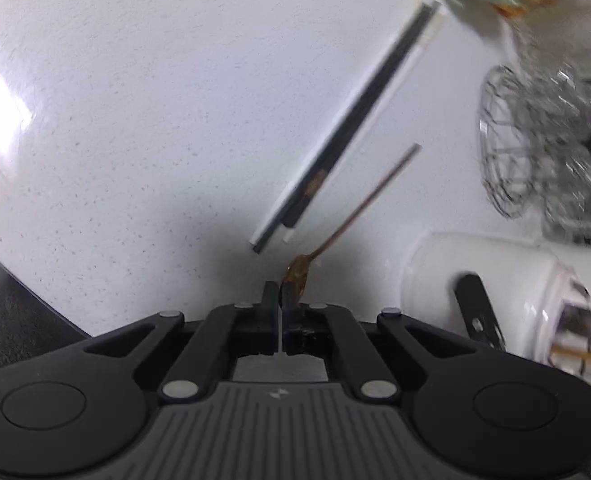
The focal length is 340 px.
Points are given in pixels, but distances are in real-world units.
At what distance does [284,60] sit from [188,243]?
0.376 ft

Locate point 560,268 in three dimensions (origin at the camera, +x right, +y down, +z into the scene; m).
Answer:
(0.163, 0.022, 0.160)

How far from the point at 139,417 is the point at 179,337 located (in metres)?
0.041

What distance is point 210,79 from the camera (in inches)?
6.07

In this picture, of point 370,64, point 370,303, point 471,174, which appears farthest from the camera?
point 471,174

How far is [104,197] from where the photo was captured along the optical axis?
0.140 meters

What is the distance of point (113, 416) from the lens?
0.160 ft

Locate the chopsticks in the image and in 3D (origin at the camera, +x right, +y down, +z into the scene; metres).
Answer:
(348, 131), at (0.034, -0.067, 0.200)

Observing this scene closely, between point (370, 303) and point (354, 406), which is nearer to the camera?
point (354, 406)

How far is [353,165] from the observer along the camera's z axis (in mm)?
207

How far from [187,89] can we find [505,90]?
0.335 m

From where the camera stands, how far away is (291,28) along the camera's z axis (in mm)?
170

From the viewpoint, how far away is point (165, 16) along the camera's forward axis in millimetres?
135

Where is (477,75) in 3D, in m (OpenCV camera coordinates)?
(0.182, -0.157, 0.268)

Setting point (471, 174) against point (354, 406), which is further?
point (471, 174)

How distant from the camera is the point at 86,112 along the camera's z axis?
0.420 feet

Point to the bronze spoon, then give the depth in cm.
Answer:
[364, 202], 21.6 cm

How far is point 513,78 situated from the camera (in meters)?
0.291

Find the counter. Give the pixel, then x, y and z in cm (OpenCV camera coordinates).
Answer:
(123,86), at (-8.2, -7.3, 13.4)

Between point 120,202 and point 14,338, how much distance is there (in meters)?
0.095
